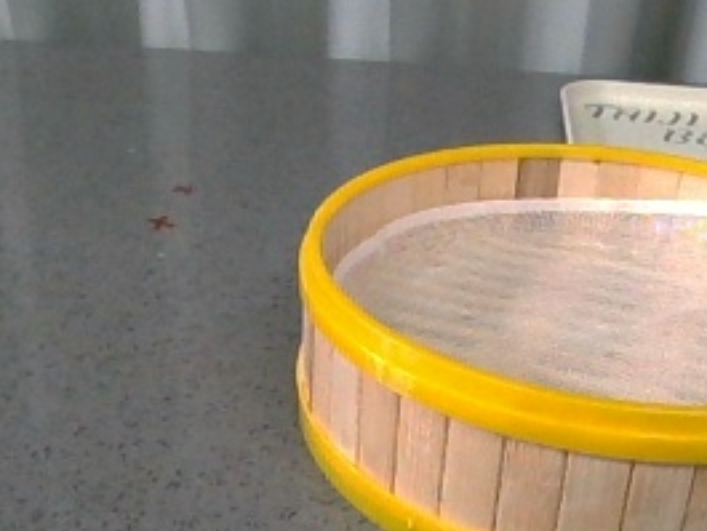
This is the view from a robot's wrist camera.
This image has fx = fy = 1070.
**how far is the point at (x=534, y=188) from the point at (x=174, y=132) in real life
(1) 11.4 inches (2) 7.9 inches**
1

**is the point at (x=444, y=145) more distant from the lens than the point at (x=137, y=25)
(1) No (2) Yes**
1

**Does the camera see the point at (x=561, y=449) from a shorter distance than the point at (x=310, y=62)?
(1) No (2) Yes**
2

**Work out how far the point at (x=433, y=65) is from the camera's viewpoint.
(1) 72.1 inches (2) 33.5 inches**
2

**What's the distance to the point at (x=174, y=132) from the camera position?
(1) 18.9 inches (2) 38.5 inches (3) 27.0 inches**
3

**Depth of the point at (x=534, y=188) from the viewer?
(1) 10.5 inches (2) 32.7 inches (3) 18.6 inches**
3

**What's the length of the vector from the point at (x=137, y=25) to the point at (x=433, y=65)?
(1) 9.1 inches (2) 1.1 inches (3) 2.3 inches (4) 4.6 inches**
1

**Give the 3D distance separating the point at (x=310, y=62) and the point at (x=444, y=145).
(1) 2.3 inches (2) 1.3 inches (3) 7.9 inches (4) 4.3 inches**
3

